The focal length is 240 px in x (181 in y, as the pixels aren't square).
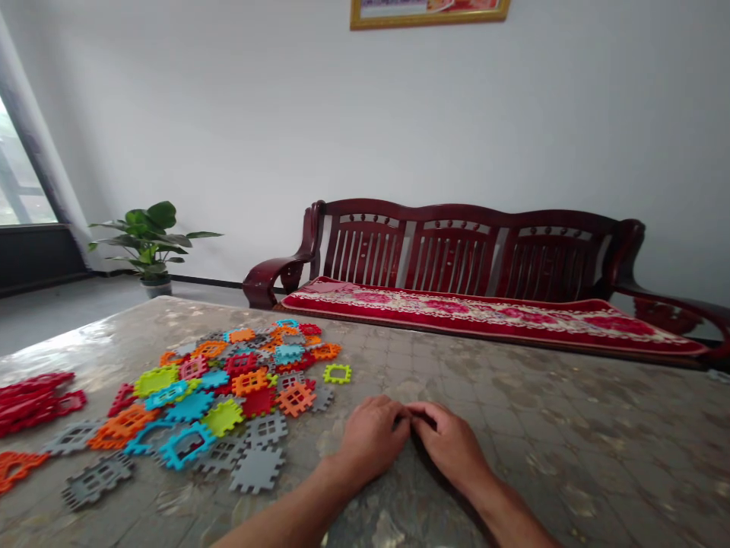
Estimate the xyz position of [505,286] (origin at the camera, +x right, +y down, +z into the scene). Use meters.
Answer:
(0.795, 0.094, 1.386)

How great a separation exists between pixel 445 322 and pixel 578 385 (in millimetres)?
456

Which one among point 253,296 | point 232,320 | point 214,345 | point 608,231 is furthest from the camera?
point 608,231

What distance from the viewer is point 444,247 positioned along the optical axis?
1.376 metres

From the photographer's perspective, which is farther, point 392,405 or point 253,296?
point 253,296

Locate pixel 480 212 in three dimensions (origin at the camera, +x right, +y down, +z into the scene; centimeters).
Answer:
(63.1, -44.6, 131.9)

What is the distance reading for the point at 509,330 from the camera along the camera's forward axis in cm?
92.9

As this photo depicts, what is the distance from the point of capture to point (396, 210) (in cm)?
137.2

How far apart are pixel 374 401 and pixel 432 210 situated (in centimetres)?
125.9

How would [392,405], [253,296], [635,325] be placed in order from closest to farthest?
[392,405] → [253,296] → [635,325]

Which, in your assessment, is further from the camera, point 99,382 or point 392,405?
point 99,382

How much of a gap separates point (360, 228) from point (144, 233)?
1.361m

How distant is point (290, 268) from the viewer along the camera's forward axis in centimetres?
120.7

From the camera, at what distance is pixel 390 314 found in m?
0.981

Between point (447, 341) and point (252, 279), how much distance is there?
2.581 feet

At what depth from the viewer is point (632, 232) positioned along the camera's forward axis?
1184mm

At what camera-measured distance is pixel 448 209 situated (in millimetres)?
1329

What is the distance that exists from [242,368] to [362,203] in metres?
1.246

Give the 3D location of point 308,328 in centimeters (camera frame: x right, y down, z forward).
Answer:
(-14.6, 18.7, 62.0)

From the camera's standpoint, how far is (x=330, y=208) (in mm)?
1431

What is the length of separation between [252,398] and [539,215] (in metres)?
1.569

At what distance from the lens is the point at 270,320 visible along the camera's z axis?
67.3 centimetres
